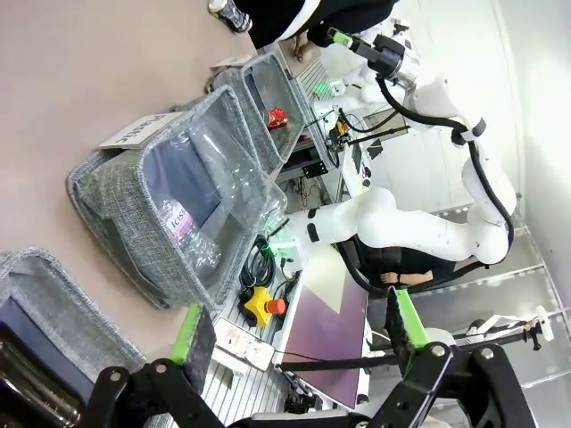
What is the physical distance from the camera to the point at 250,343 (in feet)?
2.242

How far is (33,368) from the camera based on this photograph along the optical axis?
0.194m

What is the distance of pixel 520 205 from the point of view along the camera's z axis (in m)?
3.197

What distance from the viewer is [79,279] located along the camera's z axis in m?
0.309

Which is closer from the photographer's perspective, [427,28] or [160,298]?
[160,298]

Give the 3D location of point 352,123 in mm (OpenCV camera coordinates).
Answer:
(499, -707, 2302)

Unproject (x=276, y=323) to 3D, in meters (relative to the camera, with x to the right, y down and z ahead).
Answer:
(-0.029, 0.316, 0.945)

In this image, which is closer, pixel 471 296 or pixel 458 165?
pixel 471 296

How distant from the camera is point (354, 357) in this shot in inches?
43.00

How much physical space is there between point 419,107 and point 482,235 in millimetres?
370

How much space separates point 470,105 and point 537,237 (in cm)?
326.5

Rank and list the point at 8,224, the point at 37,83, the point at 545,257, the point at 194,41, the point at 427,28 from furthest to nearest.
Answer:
the point at 545,257
the point at 427,28
the point at 194,41
the point at 37,83
the point at 8,224

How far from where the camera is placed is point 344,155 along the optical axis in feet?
7.332

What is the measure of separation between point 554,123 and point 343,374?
2573 mm

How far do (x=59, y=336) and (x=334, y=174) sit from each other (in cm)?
211.1

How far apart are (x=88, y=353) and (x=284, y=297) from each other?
2.520 ft

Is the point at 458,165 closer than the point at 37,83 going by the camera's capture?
No

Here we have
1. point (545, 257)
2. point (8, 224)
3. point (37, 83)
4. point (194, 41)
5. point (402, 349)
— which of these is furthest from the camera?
point (545, 257)

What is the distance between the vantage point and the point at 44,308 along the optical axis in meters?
0.249

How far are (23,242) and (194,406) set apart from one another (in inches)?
11.66

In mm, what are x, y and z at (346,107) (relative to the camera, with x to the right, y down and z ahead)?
(370, -677, 1870)

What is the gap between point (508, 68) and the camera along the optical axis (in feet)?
7.588

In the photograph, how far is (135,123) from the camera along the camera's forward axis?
1.384 feet
